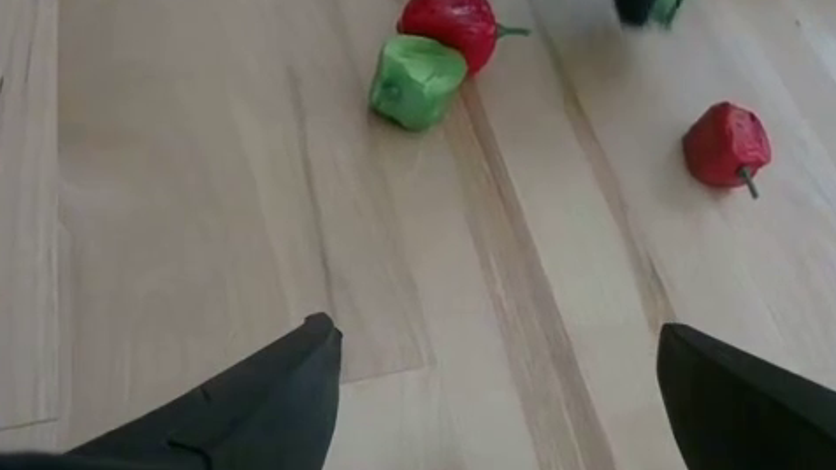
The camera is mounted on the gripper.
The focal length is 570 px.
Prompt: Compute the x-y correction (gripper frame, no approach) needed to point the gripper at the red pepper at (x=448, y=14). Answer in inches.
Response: 0.5 to the left; 2.4 up

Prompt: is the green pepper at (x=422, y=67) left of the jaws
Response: yes

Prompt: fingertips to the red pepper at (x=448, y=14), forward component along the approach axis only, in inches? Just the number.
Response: 5.0

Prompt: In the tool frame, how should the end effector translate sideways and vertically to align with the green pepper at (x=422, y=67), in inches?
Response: 0.9 to the left; 1.7 up

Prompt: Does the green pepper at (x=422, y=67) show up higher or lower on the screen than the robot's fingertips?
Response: higher

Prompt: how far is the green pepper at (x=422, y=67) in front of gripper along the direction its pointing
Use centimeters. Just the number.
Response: 10.3

